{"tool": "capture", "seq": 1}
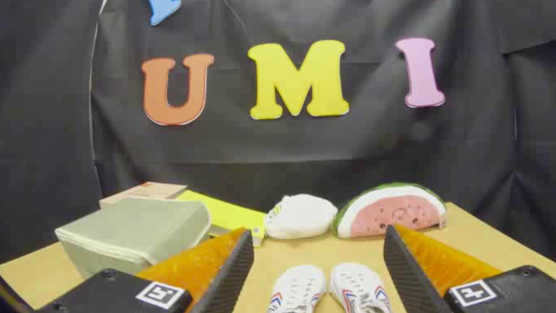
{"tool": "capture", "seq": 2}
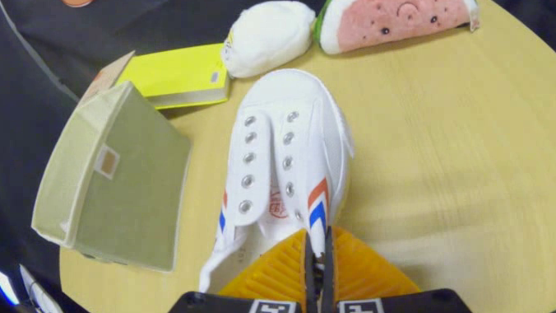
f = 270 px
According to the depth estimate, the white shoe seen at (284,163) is 15.6 centimeters from the camera.
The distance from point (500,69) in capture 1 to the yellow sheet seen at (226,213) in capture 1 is 115.1 centimeters.
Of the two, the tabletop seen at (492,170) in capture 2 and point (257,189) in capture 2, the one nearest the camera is point (257,189) in capture 2.
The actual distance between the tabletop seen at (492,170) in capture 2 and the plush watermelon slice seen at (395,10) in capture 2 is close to 29.7 centimeters.
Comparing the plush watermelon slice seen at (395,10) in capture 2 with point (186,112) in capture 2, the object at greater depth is point (186,112) in capture 2.
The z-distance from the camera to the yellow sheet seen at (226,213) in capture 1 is 70.7 centimeters.
